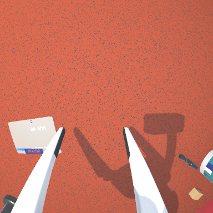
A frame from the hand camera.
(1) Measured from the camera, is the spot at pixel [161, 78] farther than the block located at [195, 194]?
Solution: No
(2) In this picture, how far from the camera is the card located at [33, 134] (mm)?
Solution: Approximately 138 mm
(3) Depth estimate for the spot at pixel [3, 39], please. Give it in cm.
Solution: Approximately 11.4 cm
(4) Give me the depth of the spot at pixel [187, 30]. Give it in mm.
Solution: Approximately 131 mm
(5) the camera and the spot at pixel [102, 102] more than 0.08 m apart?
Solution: Yes
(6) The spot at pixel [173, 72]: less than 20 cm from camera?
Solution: Yes
